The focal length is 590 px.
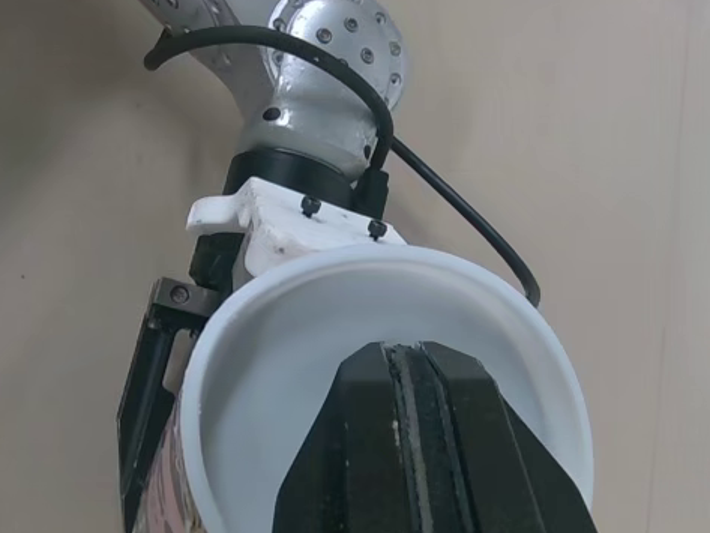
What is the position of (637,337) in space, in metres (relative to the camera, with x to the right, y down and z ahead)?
(0.148, 0.037, 0.307)

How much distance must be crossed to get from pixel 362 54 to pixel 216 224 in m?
0.083

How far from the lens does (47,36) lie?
252 millimetres

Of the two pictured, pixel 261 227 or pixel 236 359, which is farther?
pixel 261 227

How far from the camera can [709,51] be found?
42.6 centimetres

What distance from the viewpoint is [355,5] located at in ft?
0.717

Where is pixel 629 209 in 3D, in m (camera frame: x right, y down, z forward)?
(0.157, -0.033, 0.339)

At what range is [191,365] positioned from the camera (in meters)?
0.085

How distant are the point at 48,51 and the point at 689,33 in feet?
1.350

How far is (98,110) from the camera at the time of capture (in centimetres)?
24.8

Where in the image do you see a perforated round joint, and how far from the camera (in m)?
(333,36), 0.211 m

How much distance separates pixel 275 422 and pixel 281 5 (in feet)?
0.530

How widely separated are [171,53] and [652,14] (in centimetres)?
35.5

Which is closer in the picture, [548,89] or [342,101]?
[342,101]

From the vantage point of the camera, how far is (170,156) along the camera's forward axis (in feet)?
0.821

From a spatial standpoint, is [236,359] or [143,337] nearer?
[236,359]

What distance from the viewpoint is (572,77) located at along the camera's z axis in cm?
36.1

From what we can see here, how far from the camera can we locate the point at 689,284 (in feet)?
1.101
